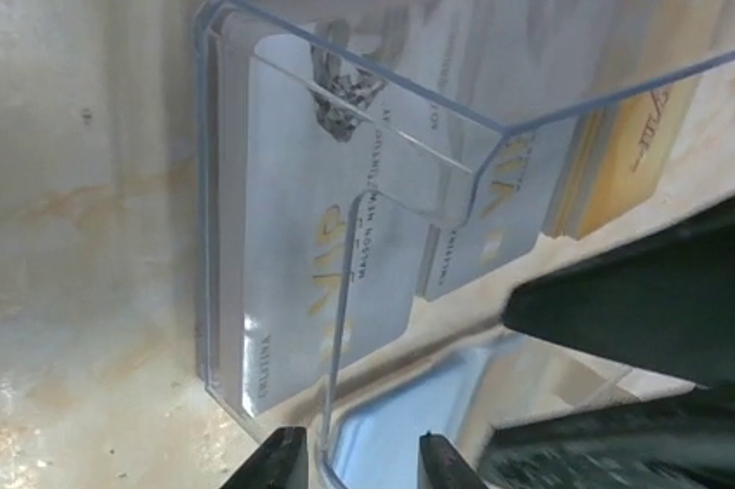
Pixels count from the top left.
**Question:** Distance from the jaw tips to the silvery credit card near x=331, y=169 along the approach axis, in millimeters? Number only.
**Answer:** 42

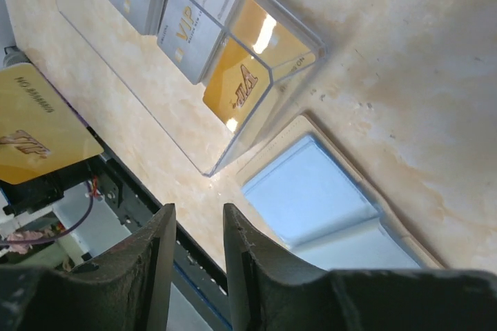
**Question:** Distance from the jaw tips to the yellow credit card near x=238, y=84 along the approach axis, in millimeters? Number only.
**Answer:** 98

